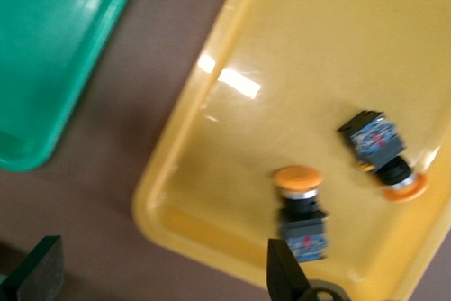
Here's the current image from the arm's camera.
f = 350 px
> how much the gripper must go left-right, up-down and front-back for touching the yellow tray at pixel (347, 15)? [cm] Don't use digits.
right by fifteen centimetres; up by thirteen centimetres; forward by fifteen centimetres
